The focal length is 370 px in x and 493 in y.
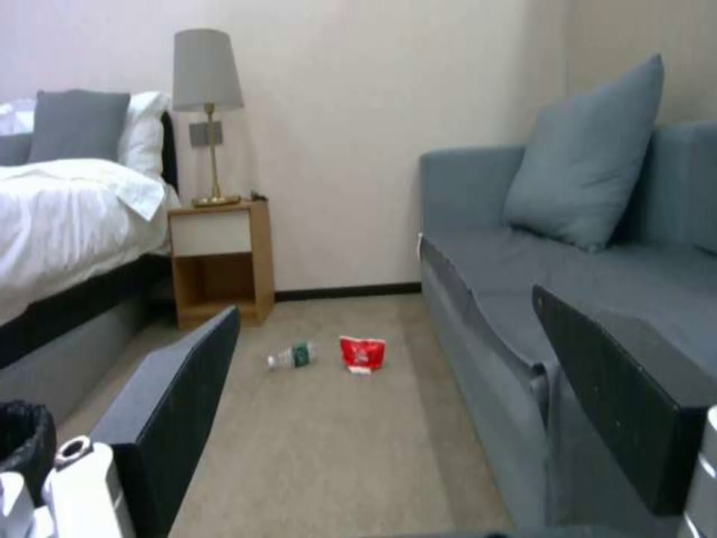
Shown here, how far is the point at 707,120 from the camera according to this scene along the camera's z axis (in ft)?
3.368

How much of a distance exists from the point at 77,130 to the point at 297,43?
3.399ft

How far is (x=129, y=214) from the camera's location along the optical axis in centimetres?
141.4

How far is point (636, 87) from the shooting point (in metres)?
1.117

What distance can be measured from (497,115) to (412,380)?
4.056 feet

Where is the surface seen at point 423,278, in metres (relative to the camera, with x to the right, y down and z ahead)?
(0.287, 0.044, 1.592)

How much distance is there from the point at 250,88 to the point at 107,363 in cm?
117.0

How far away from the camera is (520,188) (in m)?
1.573

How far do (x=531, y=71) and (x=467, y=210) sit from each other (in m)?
0.656

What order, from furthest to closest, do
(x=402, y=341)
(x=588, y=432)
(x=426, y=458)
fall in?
1. (x=402, y=341)
2. (x=426, y=458)
3. (x=588, y=432)

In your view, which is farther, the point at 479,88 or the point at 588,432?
the point at 479,88

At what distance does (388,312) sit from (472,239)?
55.8 centimetres

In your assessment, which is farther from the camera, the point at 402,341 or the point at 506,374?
the point at 402,341

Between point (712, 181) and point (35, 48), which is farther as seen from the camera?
point (35, 48)

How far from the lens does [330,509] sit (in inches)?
30.43

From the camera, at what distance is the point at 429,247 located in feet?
4.595

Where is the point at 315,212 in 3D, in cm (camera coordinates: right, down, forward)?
(-22.6, -21.2, 199.7)

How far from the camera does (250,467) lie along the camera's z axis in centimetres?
90.3

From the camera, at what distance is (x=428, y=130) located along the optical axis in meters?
1.924

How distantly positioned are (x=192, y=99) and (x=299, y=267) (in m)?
0.812

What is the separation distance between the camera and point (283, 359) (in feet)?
4.433

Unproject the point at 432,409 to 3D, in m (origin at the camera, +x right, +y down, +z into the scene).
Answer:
(0.218, 0.317, 1.069)

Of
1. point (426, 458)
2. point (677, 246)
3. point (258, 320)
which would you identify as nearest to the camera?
point (426, 458)
